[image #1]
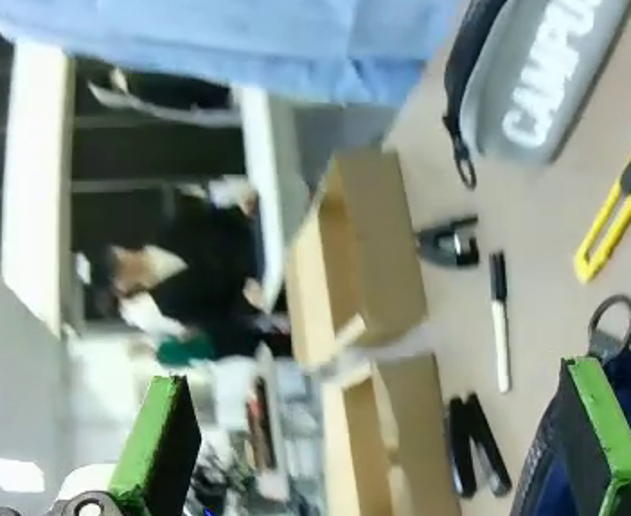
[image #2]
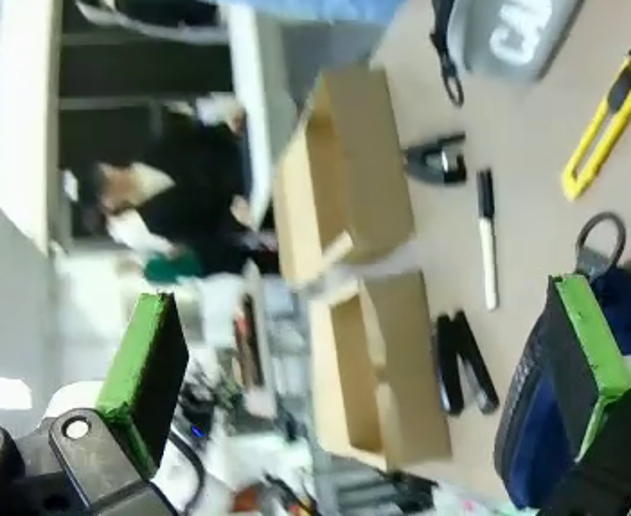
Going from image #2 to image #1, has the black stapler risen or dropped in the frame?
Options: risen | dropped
dropped
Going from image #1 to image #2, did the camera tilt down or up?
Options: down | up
down
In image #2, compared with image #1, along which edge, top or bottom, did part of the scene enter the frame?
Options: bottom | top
bottom
